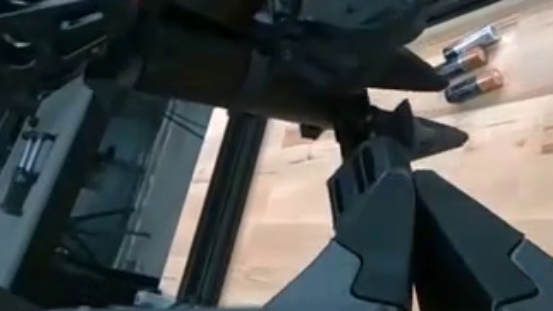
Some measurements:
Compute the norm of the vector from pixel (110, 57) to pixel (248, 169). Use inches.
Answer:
17.6 inches
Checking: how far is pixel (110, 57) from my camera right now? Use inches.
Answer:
10.5 inches
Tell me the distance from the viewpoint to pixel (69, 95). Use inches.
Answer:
45.0 inches
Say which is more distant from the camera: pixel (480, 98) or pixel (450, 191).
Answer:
pixel (480, 98)
